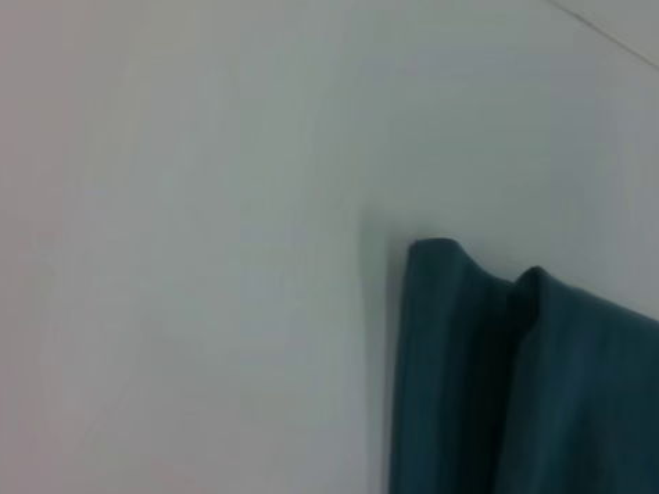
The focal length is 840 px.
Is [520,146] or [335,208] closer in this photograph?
[335,208]

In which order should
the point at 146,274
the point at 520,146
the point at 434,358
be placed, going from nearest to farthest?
the point at 146,274 → the point at 434,358 → the point at 520,146

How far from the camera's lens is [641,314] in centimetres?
28.3

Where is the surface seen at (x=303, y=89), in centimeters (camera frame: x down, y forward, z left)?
(-4.6, 24.6, 0.8)

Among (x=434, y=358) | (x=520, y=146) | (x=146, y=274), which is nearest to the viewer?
(x=146, y=274)

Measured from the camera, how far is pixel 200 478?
189 mm

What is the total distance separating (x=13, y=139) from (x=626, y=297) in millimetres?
197

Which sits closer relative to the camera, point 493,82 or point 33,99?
point 33,99

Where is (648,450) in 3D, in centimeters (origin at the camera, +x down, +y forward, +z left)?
(6.1, 25.4, -9.5)

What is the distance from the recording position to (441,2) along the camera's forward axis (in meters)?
0.292

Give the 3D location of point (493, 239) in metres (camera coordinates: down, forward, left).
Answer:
(-0.002, 0.262, -0.051)

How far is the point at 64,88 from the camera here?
8.14 inches

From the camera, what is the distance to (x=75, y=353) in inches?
7.26

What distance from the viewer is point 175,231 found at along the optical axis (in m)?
0.208

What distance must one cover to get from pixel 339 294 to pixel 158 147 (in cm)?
6.1

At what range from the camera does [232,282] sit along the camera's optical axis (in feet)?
0.691

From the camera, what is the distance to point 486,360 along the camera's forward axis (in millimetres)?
240

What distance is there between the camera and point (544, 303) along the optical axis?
0.251 metres

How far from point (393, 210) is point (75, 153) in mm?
92

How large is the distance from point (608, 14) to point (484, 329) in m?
0.164

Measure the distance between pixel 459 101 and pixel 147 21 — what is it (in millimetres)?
105

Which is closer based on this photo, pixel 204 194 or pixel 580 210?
pixel 204 194

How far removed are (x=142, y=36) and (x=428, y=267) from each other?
10.0 centimetres
